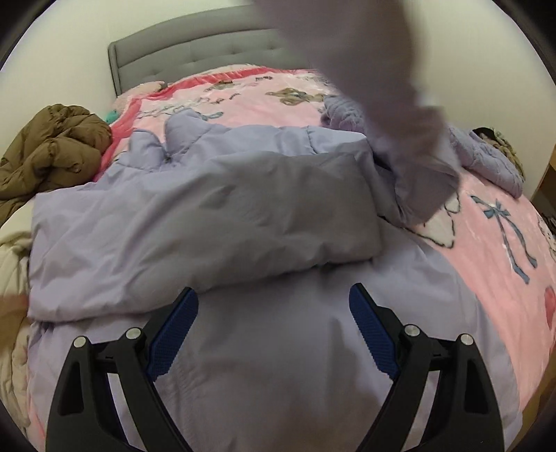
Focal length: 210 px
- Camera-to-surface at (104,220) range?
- 184 millimetres
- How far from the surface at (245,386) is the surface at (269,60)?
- 1783 millimetres
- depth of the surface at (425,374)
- 44 millimetres
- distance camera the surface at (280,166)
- 181 millimetres
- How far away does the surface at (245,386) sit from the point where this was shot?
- 103 millimetres
